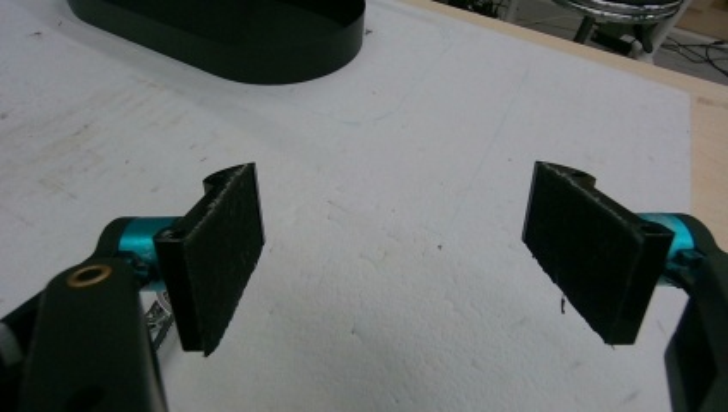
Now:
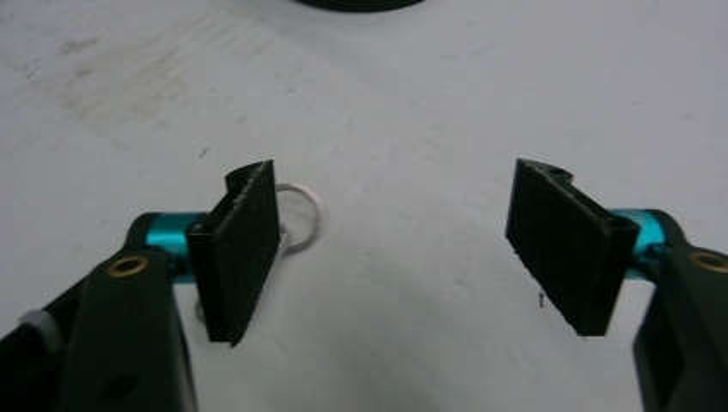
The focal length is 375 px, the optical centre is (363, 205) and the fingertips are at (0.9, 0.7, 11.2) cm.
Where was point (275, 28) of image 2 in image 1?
[193, 100]
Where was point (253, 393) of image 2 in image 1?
out of view
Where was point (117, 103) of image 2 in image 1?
[24, 178]
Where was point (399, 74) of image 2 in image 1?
[307, 140]
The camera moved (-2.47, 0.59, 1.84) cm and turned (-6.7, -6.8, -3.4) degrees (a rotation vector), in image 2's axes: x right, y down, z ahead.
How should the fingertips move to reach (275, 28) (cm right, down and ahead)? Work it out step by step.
In image 1: (193, 100)
Lens distortion: small
Corrected for the turn = (193, 100) rotated by (6.7, 6.8, 3.4) degrees = (246, 48)
Parallax in x = 246 - 275 = -29 px
Pixels from centre = 246 - 363 = -117 px
Depth = (focal length · move right - pixels from centre · move ahead) / parallax = (375 · (-2.47) - (-117) · 1.84) / (-29) = (-926.25 - (-215.28)) / (-29) = -710.97 / (-29) = 24.5 cm
Right of the camera = (x - centre x) · depth / focal length = (275 - 363) · 24.5 / 375 = -5.7 cm
Down from the camera = (y - centre y) · depth / focal length = (28 - 205) · 24.5 / 375 = -11.6 cm
From the fingertips = (right, down, depth) - fingertips = (-5.7, -11.6, 24.5) - (0.9, 0.7, 11.2) = (-6.6, -12.3, 13.3) cm
Between the fingers? no
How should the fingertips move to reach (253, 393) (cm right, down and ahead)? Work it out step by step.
In image 1: out of view, so can't triangulate
Depth ≈ 12.6 cm
Right of the camera = (x - centre x) · depth / focal length = (253 - 363) · 12.6 / 375 = -3.7 cm
Down from the camera = (y - centre y) · depth / focal length = (393 - 205) · 12.6 / 375 = 6.3 cm
From the fingertips = (right, down, depth) - fingertips = (-3.7, 6.3, 12.6) - (0.9, 0.7, 11.2) = (-4.6, 5.6, 1.4) cm
Between the fingers? no
